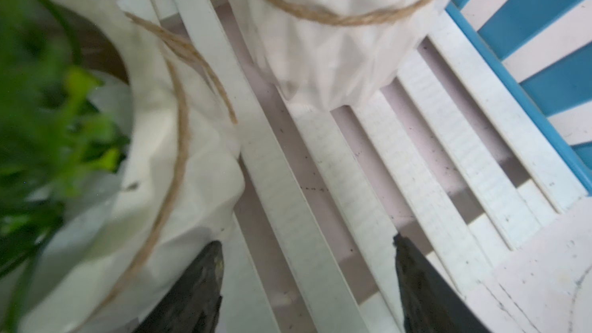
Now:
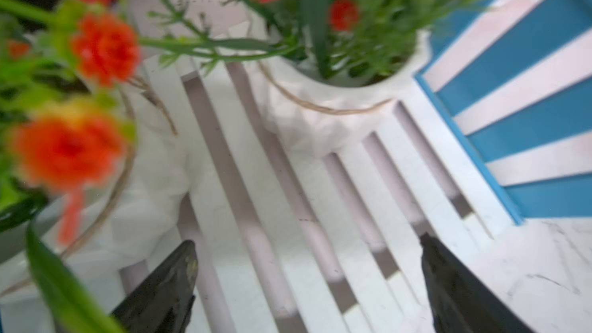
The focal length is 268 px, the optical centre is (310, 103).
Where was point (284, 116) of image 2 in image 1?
[276, 43]
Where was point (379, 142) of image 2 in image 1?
[404, 92]
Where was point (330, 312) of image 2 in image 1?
[344, 301]
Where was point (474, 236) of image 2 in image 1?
[533, 208]
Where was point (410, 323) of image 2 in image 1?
hidden
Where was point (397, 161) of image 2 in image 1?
[428, 116]
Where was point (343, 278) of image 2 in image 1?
[360, 259]
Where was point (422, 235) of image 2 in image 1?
[462, 207]
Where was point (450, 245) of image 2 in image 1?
[500, 220]
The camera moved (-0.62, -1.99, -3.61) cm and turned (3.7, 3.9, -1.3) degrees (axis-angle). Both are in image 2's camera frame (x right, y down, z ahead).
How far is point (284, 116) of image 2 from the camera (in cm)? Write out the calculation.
Match in image 1: (276, 43)
Lens distortion: small
With the camera's turn undone = (276, 43) rotated by (-3.7, -3.9, 1.3) degrees = (259, 59)
Parallax in y = 59 - 116 = -57 px
Pixels from centre = 59 - 103 = -44 px
Depth = (focal length * move down - pixels from centre * move ahead) / parallax = (268 * (-1.99) - (-44) * (-3.61)) / (-57) = (-533.32 - 158.84) / (-57) = -692.16 / (-57) = 12.1 cm
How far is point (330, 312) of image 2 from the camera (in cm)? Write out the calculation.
Match in image 1: (344, 301)
Lens distortion: small, but non-square pixels can throw off triangulation
Depth: about 14.6 cm
